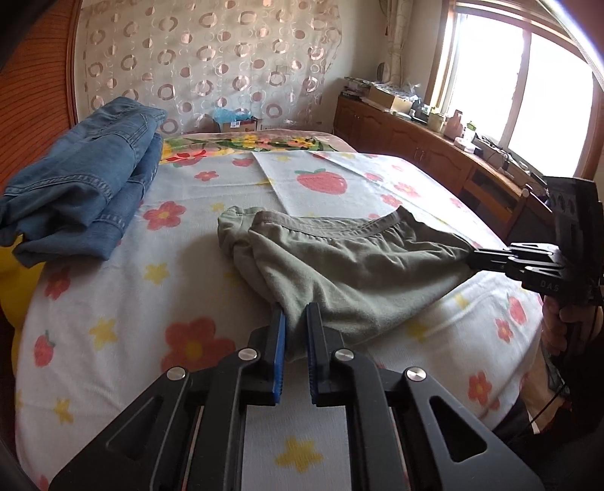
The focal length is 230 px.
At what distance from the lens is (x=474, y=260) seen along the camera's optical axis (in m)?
0.148

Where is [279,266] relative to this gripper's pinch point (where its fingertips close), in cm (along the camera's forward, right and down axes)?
(0.7, -1.0, -2.9)

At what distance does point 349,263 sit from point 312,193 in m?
0.164

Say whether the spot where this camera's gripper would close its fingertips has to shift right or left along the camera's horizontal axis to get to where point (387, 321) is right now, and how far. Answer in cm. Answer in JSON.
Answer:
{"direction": "right", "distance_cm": 5.7}

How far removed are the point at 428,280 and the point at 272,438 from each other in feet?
0.496

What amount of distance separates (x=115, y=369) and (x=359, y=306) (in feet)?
0.556

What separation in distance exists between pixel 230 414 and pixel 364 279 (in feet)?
0.404

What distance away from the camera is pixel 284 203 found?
0.882 ft

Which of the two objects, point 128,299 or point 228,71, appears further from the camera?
point 228,71

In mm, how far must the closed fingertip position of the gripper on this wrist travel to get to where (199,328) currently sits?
72

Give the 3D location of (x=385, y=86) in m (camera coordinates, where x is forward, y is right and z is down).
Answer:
(1.480, 0.743, -1.421)

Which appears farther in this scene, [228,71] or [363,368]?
[228,71]

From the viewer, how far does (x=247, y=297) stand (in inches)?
6.81

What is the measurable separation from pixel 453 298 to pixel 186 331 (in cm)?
24.2

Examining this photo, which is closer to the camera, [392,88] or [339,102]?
[392,88]

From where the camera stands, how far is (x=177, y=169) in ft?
1.002

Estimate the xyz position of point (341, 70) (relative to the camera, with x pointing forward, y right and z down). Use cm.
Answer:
(159.4, 40.2, -166.9)

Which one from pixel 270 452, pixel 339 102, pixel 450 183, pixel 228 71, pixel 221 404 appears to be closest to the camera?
pixel 221 404

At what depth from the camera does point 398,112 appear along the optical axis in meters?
1.389

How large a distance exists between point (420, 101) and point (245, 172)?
1.917 m

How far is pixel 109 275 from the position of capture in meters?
0.162

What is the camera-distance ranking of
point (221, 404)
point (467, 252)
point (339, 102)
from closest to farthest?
point (221, 404) < point (467, 252) < point (339, 102)

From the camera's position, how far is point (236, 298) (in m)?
0.171

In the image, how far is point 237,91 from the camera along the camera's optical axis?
1481mm

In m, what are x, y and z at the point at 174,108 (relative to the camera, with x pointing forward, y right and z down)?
(1.367, -0.947, -1.145)

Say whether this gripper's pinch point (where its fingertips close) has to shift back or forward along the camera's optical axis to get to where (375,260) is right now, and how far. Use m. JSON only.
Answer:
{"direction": "forward", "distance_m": 0.027}

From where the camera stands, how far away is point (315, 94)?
1691 millimetres
